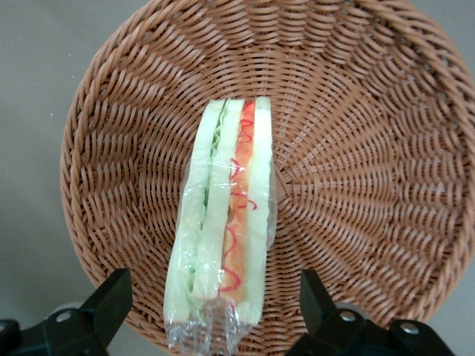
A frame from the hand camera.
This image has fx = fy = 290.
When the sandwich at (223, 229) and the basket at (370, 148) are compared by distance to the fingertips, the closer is the sandwich.
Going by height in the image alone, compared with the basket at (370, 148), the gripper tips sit lower.
